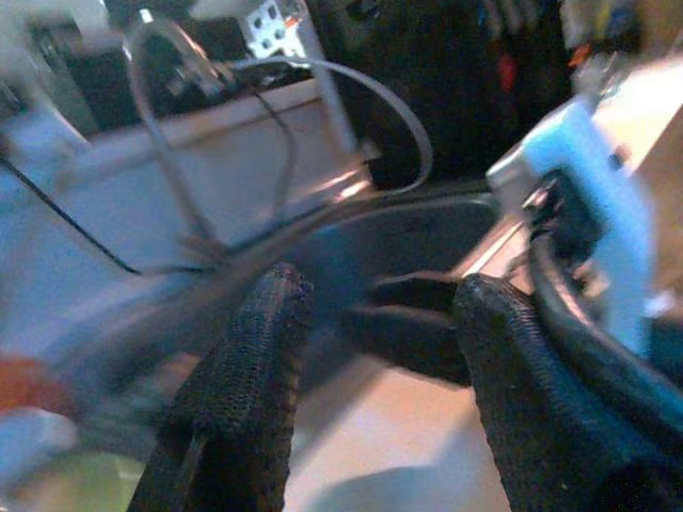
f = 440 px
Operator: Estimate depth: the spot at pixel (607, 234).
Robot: 11.3 cm.
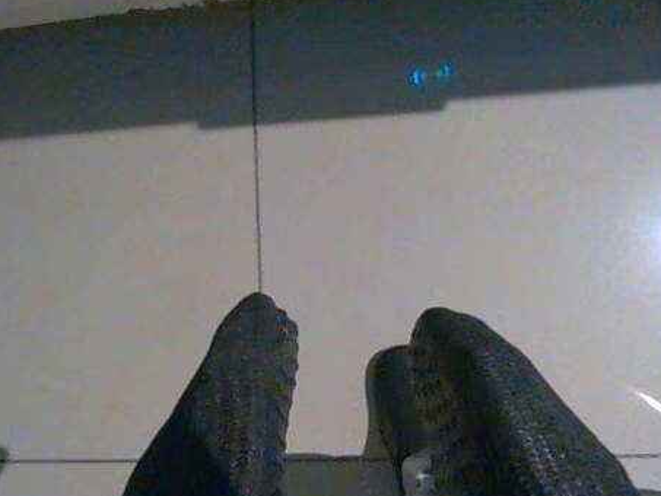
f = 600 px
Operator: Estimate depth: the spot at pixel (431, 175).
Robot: 65.5 cm.
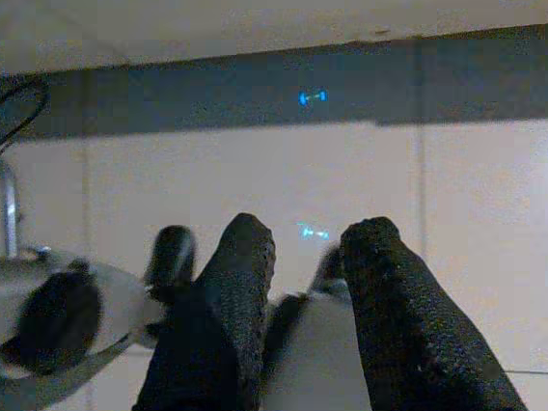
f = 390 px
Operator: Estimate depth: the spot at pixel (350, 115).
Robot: 59.4 cm.
